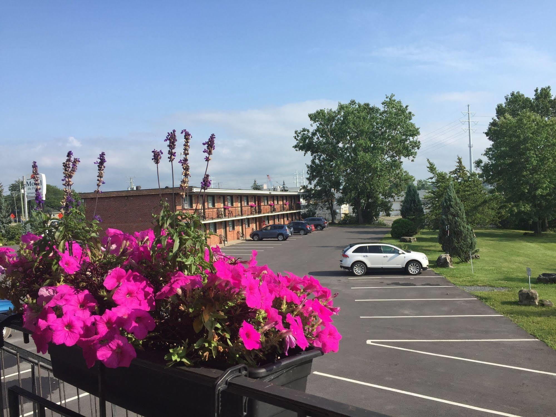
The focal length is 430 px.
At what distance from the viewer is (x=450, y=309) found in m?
15.1

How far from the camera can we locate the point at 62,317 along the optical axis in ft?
5.33

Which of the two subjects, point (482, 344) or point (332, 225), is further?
point (332, 225)

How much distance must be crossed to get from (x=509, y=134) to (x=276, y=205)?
2891 centimetres

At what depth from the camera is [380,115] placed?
2328 inches

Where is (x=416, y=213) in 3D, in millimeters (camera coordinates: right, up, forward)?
(15060, -543, 46125)

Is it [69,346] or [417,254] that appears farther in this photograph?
[417,254]

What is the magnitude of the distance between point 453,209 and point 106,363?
2706cm

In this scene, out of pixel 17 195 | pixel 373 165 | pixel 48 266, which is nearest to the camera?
pixel 48 266

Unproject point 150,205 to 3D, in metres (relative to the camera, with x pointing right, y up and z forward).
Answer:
(-11.11, 0.22, 36.91)

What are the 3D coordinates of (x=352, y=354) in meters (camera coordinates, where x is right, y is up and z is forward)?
(1.89, -3.70, 10.78)

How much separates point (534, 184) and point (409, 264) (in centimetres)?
2539

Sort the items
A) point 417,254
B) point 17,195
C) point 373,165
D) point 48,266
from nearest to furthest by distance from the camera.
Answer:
1. point 48,266
2. point 417,254
3. point 373,165
4. point 17,195

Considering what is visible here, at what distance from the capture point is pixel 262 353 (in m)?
1.59

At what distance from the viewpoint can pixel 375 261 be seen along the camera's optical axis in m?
22.3

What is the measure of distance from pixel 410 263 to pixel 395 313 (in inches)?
308

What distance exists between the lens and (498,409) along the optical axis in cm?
764

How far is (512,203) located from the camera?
41281mm

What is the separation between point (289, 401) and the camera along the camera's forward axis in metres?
1.20

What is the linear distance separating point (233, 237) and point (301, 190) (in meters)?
26.7

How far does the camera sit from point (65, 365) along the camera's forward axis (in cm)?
212

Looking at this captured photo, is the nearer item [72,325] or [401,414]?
[72,325]

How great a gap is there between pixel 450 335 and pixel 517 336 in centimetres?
180
